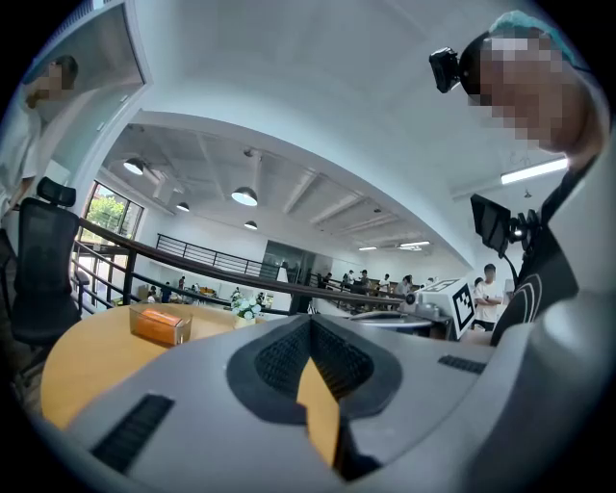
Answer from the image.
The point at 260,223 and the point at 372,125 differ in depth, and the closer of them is the point at 372,125.
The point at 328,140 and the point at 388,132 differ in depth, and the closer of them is the point at 328,140.
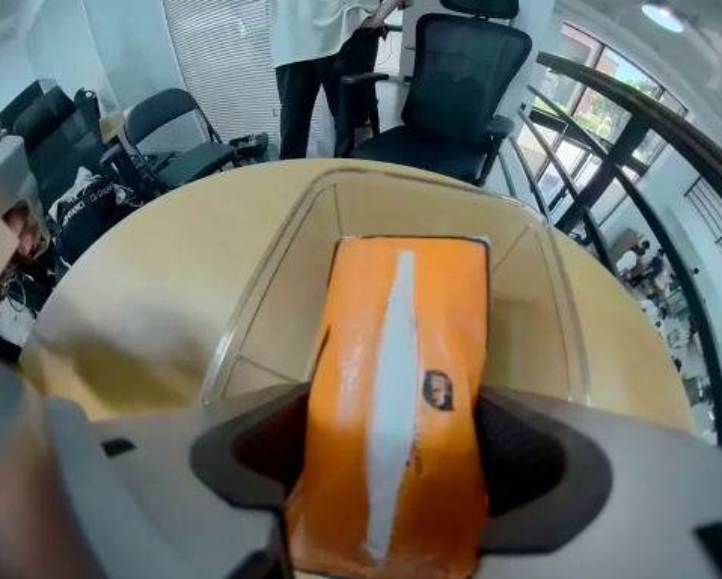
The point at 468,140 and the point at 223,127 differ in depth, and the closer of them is the point at 468,140.
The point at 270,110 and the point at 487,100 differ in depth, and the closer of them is the point at 487,100.
